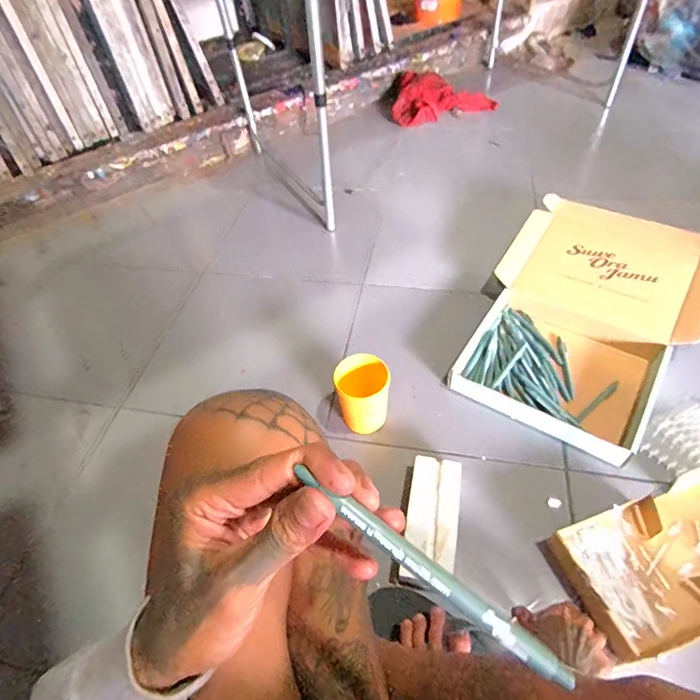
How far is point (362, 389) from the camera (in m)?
0.705
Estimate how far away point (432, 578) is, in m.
0.191
